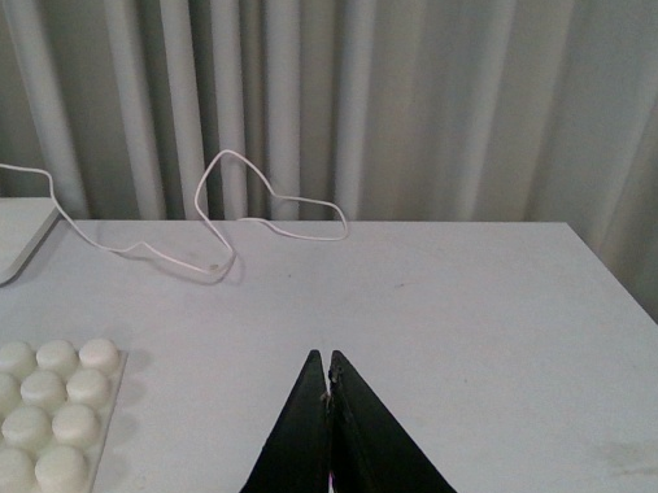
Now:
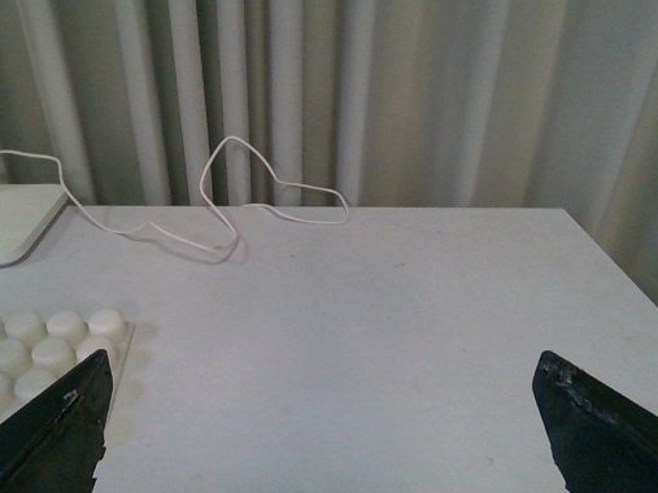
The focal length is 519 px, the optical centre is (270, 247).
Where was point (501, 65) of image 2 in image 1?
[504, 76]
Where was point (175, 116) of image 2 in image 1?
[169, 127]
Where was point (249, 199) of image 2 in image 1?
[246, 212]
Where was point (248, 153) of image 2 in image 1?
[244, 167]
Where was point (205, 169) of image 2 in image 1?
[200, 184]
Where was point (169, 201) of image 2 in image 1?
[163, 214]
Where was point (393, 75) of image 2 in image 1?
[393, 86]
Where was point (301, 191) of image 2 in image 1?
[299, 205]
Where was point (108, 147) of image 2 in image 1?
[100, 158]
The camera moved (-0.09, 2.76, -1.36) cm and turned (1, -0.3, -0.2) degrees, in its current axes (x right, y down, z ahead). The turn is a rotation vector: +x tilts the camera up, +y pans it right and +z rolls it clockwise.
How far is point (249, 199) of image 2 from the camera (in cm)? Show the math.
Same point in image 1: (246, 212)
Lens distortion: small
With the camera's turn undone = (246, 212) rotated by (-1, 0.3, 0.2) degrees = (249, 221)
Parallax in y = 221 − 199 = 22 px
Pixels from centre = 221 − 247 = -26 px
Depth = (focal length × move down − pixels from centre × move ahead) / parallax = (519 × 2.76 − (-26) × (-1.36)) / 22 = (1432.44 − 35.36) / 22 = 1397.08 / 22 = 63.5 cm
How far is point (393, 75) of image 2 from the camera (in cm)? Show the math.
Same point in image 1: (393, 86)
Lens distortion: small
With the camera's turn undone = (393, 86) rotated by (-1, 0.3, 0.2) degrees = (396, 96)
Parallax in y = 96 − 75 = 21 px
Pixels from centre = 96 − 247 = -151 px
Depth = (focal length × move down − pixels from centre × move ahead) / parallax = (519 × 2.76 − (-151) × (-1.36)) / 21 = (1432.44 − 205.36) / 21 = 1227.08 / 21 = 58.4 cm
